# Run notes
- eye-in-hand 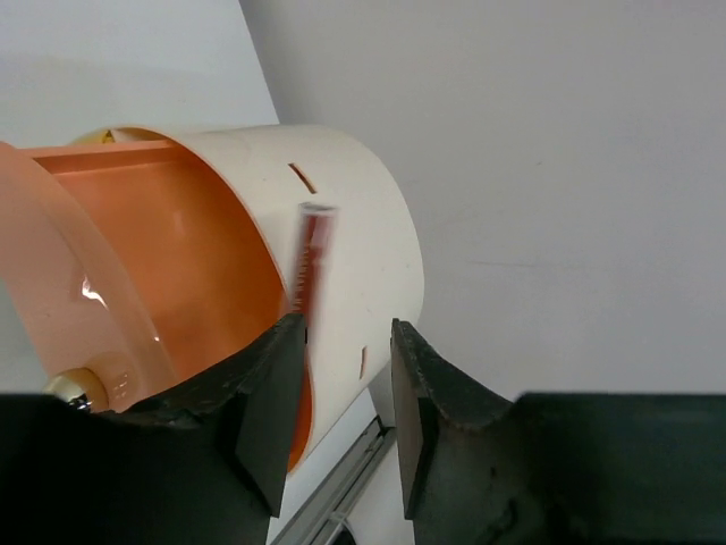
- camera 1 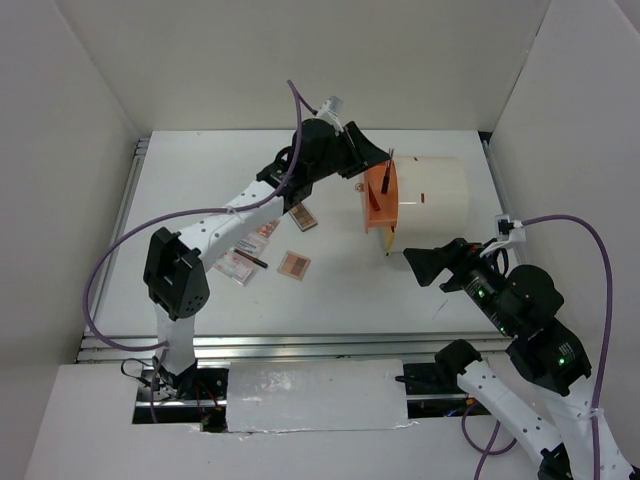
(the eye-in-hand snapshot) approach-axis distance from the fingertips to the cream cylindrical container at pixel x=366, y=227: 121 millimetres
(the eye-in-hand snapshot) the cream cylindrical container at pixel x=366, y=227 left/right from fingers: 7 millimetres to the right
